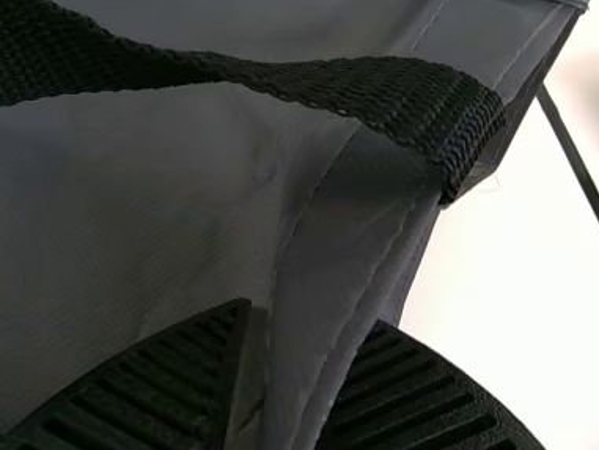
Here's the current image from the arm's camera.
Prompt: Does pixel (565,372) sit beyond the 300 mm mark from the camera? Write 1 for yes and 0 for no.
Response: 1

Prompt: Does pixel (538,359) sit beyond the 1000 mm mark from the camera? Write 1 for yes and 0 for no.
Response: 0

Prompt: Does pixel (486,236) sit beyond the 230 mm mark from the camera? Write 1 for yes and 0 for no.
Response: 1

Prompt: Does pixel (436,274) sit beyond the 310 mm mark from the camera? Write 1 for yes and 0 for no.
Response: 1

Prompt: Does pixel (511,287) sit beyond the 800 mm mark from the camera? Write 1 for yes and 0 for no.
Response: 0

